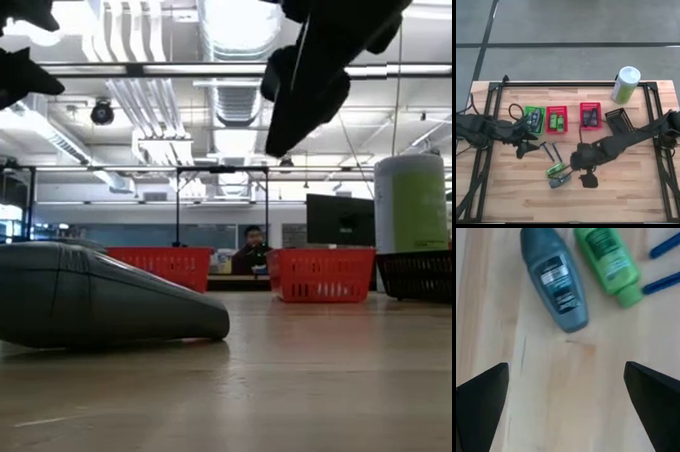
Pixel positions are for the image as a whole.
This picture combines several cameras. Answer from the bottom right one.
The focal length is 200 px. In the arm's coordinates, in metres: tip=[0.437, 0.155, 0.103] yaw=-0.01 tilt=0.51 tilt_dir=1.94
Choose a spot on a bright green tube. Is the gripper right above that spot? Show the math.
Bright green tube: pixel (608, 259)
Where the gripper would land: (583, 368)
Error right in the picture ~ 0.028 m
Error up in the picture ~ 0.103 m
Picture right, in the arm's axes = (cos(yaw), sin(yaw)) = (cos(-0.01), sin(-0.01)) = (1.000, -0.010)
Picture up, in the arm's axes = (-sin(yaw), cos(yaw)) = (0.010, 1.000)
Move = error right * picture right + error up * picture up = 0.028 * (1.000, -0.010) + 0.103 * (0.010, 1.000) = (0.029, 0.103) m
New position = tip + move = (0.437, 0.155) + (0.029, 0.103) = (0.466, 0.258) m
Distance to move = sqrt(0.029**2 + 0.103**2) = 0.107 m
Lined up (within 0.02 m)? 0.107 >= 0.02, so no
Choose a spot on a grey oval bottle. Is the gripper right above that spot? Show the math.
Grey oval bottle: pixel (554, 278)
Where the gripper would land: (583, 368)
Error right in the picture ~ -0.023 m
Error up in the picture ~ 0.084 m
Picture right, in the arm's axes = (cos(yaw), sin(yaw)) = (cos(-0.01), sin(-0.01)) = (1.000, -0.010)
Picture up, in the arm's axes = (-sin(yaw), cos(yaw)) = (0.010, 1.000)
Move = error right * picture right + error up * picture up = -0.023 * (1.000, -0.010) + 0.084 * (0.010, 1.000) = (-0.022, 0.084) m
New position = tip + move = (0.437, 0.155) + (-0.022, 0.084) = (0.415, 0.239) m
Distance to move = sqrt((-0.022)**2 + 0.084**2) = 0.087 m
Lined up (within 0.02 m)? 0.087 >= 0.02, so no
